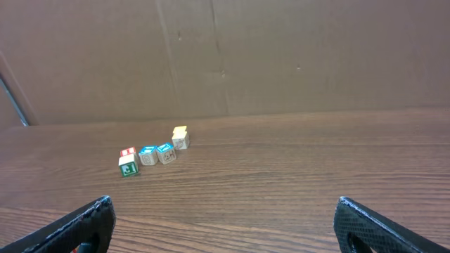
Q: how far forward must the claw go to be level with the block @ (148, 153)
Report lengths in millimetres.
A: 329
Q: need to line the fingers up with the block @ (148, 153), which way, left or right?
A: left
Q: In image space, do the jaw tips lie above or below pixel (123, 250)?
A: above
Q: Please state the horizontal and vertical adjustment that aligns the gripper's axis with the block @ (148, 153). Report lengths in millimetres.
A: left by 156; down by 175
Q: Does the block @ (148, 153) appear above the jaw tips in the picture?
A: yes
